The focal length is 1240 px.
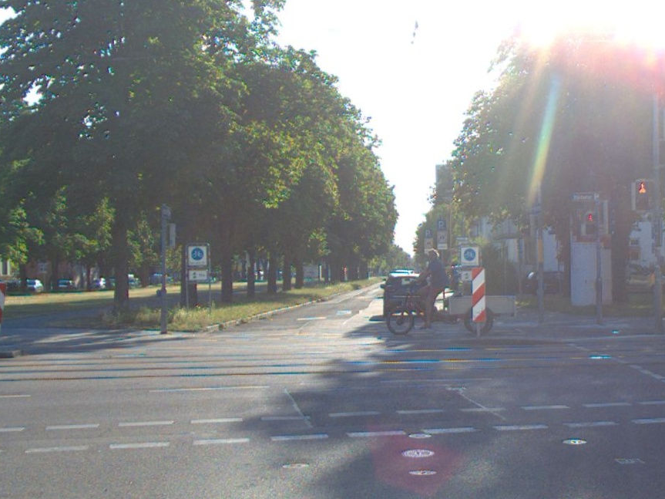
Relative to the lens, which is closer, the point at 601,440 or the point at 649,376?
the point at 601,440

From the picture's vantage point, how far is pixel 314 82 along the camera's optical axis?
165 feet

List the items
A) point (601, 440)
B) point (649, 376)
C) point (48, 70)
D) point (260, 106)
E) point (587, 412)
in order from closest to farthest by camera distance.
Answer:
1. point (601, 440)
2. point (587, 412)
3. point (649, 376)
4. point (48, 70)
5. point (260, 106)

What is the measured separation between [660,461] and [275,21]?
4131 centimetres

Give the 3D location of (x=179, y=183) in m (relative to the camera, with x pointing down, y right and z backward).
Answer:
(-2.09, -5.03, -42.32)

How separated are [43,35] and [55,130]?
11.3ft

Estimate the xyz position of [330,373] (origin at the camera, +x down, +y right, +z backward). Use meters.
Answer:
(1.65, -0.02, -17.44)

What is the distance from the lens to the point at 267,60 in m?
52.0

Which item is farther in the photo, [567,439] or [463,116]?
[463,116]

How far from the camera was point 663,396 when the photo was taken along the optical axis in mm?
13743

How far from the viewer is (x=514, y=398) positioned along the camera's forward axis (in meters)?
14.0

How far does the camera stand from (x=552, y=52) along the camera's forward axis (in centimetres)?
4423

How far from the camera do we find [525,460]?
994 cm

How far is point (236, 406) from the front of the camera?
1400cm

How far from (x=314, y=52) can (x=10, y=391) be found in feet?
119

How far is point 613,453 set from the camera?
33.5 feet

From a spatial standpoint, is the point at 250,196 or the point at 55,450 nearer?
the point at 55,450

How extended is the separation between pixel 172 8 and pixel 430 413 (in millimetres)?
26546

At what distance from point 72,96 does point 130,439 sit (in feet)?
88.7

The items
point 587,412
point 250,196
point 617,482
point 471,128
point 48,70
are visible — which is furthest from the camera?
point 250,196

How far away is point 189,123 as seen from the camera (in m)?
37.9

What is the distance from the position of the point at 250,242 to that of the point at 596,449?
6128 cm

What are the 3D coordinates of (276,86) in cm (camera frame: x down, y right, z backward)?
(-572, -204, -4668)
